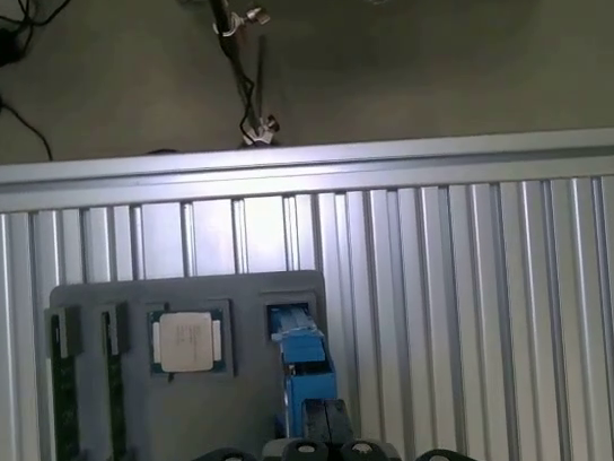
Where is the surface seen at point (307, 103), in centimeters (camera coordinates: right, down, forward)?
(0.0, -33.8, 119.4)

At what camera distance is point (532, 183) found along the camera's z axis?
35.4 cm

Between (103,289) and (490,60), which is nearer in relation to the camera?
(103,289)

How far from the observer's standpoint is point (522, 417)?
1.117ft

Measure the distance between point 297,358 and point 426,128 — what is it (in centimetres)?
112.6

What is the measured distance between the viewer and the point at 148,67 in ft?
3.931

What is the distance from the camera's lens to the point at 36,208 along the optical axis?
332 mm

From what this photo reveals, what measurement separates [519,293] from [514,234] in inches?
1.79

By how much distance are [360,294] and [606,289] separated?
0.193 m

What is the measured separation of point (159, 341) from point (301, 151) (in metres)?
0.177

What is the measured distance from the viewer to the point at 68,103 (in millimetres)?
1179

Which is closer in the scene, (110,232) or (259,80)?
(110,232)

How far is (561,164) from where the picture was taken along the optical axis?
355 mm

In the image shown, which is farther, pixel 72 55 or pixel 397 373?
pixel 72 55

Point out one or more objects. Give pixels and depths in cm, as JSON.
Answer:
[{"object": "chip", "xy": [190, 340], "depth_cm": 31.5}, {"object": "disk", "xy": [300, 354], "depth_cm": 17.6}, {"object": "ribbed metal table", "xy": [470, 304], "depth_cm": 34.4}, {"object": "floor", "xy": [436, 66], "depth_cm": 121.8}, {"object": "tray", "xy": [87, 304], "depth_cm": 32.4}]

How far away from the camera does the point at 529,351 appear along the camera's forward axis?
344mm

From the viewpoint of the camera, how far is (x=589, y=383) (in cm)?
34.5

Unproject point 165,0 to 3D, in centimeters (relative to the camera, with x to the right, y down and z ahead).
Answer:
(-39.0, -63.3, 121.2)
